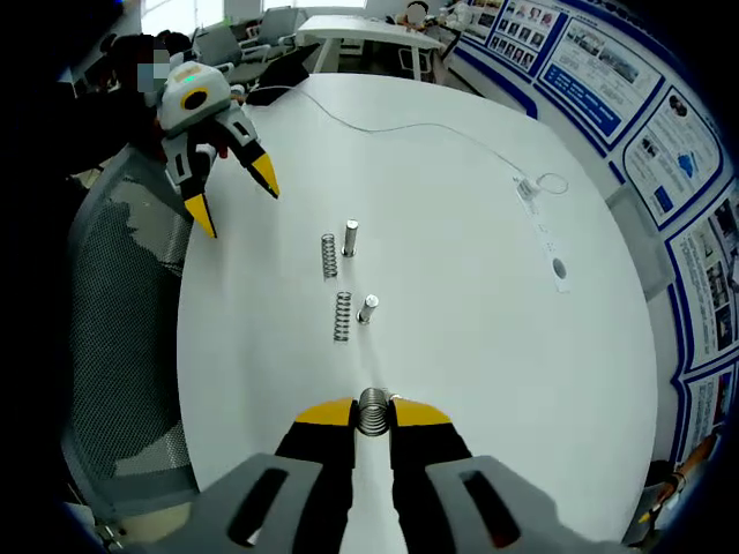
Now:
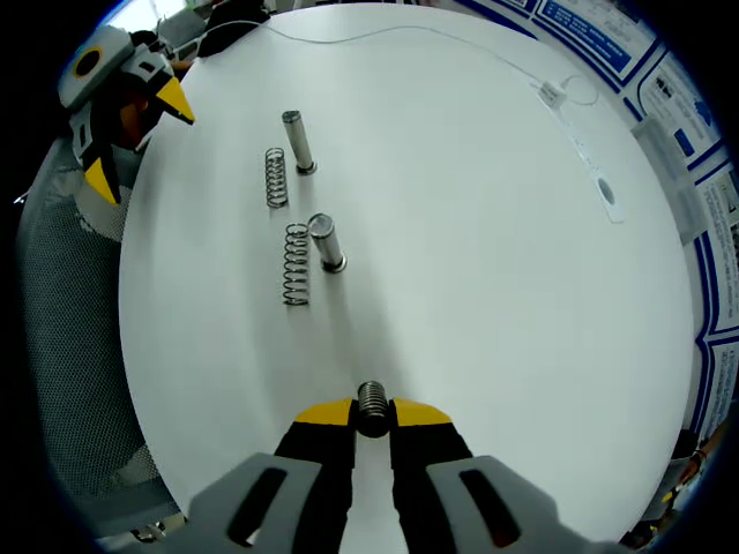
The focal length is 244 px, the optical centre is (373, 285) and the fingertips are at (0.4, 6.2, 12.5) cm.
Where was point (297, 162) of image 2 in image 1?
[344, 248]
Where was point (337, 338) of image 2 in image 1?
[364, 361]
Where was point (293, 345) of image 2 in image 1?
[337, 364]
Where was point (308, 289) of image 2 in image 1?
[349, 331]
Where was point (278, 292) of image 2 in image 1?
[331, 332]
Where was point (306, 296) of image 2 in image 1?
[347, 335]
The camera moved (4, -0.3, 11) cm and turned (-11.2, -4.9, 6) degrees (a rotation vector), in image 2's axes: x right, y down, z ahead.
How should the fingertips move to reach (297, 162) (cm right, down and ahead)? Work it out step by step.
Same point in image 1: (344, 248)
Lens distortion: too large to triangulate
Estimated depth ≈ 15.7 cm
Right of the camera ≈ -5.6 cm
Down from the camera ≈ -9.1 cm
Offset = (right, down, depth) - fingertips = (-5.6, -9.1, 15.7) - (0.4, 6.2, 12.5) = (-6.0, -15.3, 3.2) cm
Is that point where the fingertips would close? no
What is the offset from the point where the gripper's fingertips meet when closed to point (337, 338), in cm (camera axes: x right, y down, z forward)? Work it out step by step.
Same point in image 1: (364, 361)
Lens distortion: small
Corrected for the turn = (364, 361) rotated by (11.2, 4.9, -6) degrees = (390, 311)
Disparity in x = 390 - 337 = 53 px
Pixels from centre = 390 - 373 = 17 px
Depth = (focal length * move right - pixels from centre * move ahead) / disparity = (244 * 4 - 17 * 11) / 53 = (976 - 187) / 53 = 789 / 53 = 14.9 cm
Right of the camera = (x - centre x) * depth / focal length = (337 - 373) * 14.9 / 244 = -2.2 cm
Down from the camera = (y - centre y) * depth / focal length = (338 - 285) * 14.9 / 244 = 3.2 cm
Offset = (right, down, depth) - fingertips = (-2.2, 3.2, 14.9) - (0.4, 6.2, 12.5) = (-2.6, -3.0, 2.4) cm
Is that point where the fingertips would close? no
